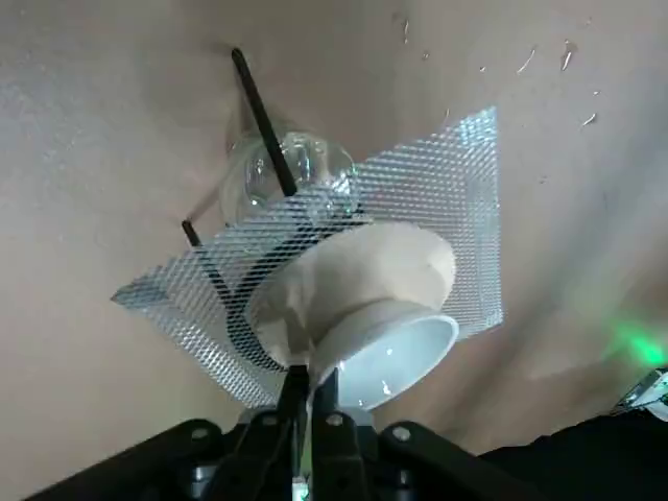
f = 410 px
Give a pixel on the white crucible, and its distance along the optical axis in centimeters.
(359, 292), 14.5 cm
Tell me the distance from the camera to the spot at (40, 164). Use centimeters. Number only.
20.7
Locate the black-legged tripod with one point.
(260, 115)
